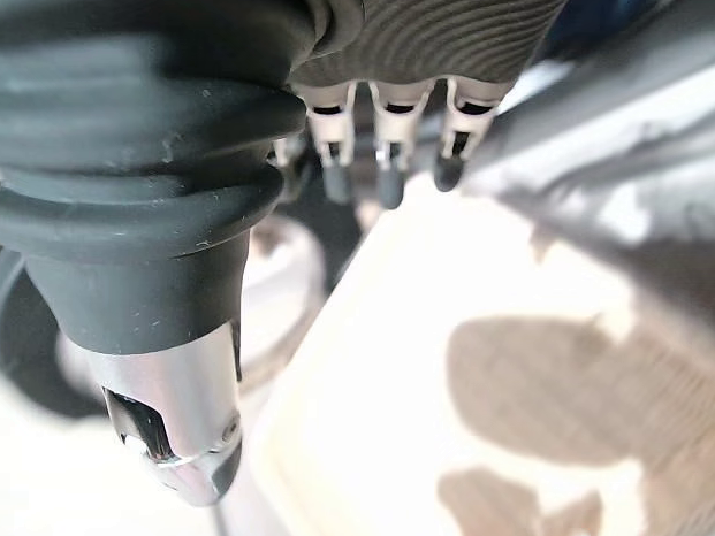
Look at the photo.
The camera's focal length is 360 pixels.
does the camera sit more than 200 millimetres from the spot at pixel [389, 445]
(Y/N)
Y.
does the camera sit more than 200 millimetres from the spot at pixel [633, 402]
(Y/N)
Y.
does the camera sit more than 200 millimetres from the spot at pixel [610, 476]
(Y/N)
Y.
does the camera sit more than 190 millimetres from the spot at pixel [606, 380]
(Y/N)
Y.
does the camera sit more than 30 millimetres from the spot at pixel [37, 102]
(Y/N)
Y.
